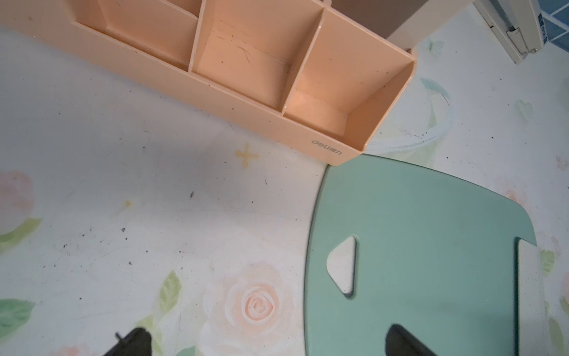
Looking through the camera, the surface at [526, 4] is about 38.8 centimetres away.
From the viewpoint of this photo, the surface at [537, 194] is 39.3 centimetres away.
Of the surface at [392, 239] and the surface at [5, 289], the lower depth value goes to the surface at [5, 289].
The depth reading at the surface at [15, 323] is 15.9 centimetres.
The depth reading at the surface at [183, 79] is 19.0 centimetres.
